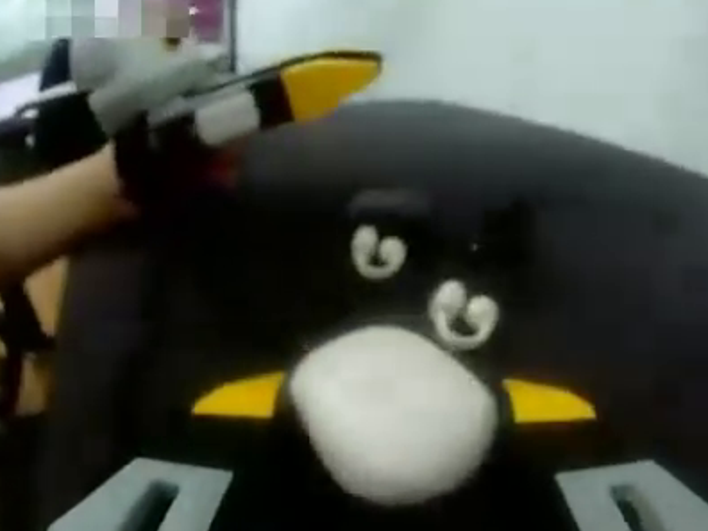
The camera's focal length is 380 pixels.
[request] Quick one: depth of point (131, 74)?
[reply] ~17.5 centimeters.
[request] In this image, is point (680, 328) over 6 centimeters away from the camera?
[reply] Yep.
[request] What's the distance between point (680, 328) and the black table at pixel (682, 299)?
[reply] ~3.0 centimeters.
[request] Which is at a greater distance from the camera, the black table at pixel (682, 299) or point (392, 465)?
[reply] The black table at pixel (682, 299).
